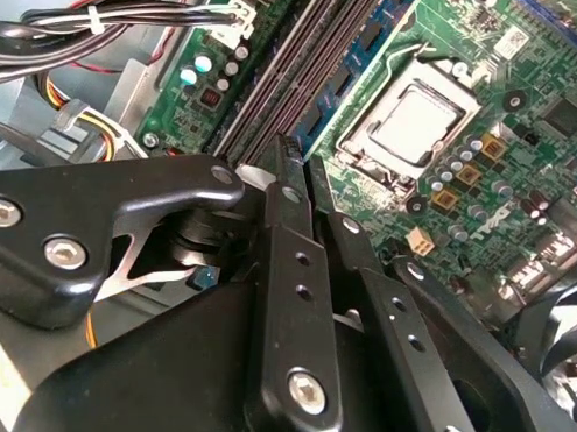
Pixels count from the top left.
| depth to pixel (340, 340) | 9.1 centimetres. |
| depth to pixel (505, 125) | 24.6 centimetres. |
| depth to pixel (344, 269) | 11.0 centimetres. |
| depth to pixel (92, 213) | 8.2 centimetres. |
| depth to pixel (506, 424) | 9.2 centimetres. |
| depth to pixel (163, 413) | 6.2 centimetres. |
